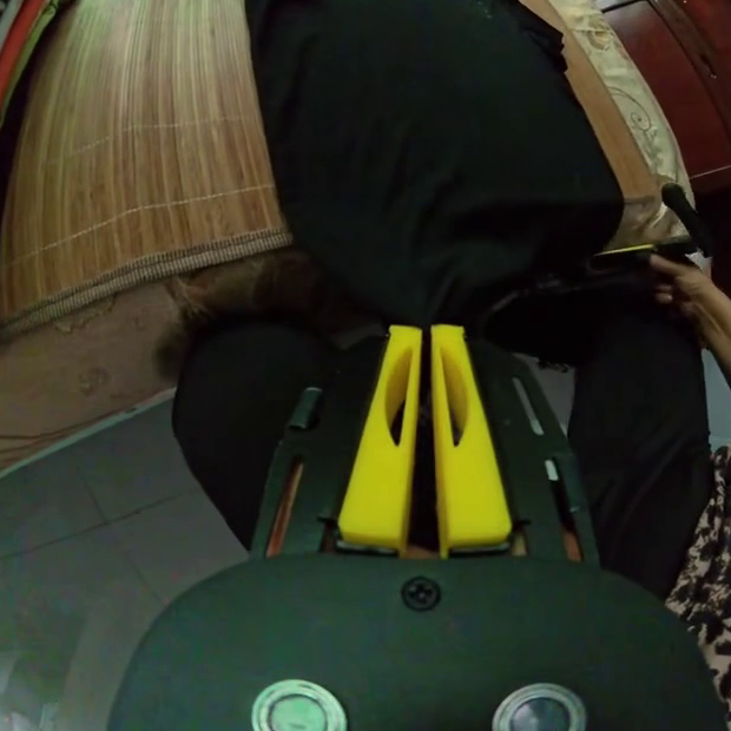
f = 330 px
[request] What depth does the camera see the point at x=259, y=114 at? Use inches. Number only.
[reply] 8.8
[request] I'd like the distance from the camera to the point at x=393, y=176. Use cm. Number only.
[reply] 26.3
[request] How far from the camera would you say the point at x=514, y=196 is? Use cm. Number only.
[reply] 31.8
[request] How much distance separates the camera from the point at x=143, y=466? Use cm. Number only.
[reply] 68.6
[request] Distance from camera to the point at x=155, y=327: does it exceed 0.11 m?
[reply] yes
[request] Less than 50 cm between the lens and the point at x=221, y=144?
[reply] yes
